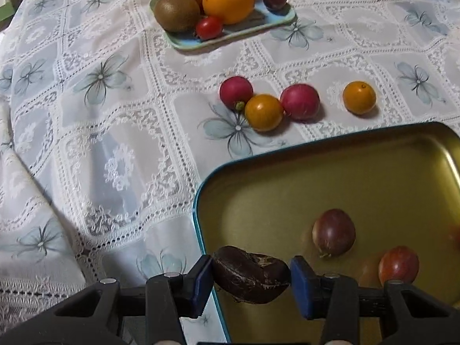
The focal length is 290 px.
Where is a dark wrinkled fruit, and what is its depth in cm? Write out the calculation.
Position in the image: (256, 278)
Edges: (212, 266), (287, 286)
Span in the image = sqrt((287 - 212)^2 + (286 - 266)^2) = 78 px
True span: about 3.7 cm
Distance = focal length * true span / span in the image = 290 * 3.7 / 78 = 13.8 cm
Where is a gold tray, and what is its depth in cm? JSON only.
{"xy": [406, 185], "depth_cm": 28.2}
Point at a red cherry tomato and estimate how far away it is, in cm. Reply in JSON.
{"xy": [208, 27], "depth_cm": 31.5}
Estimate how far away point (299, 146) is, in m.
0.238
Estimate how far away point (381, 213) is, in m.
0.268
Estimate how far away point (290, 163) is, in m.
0.261
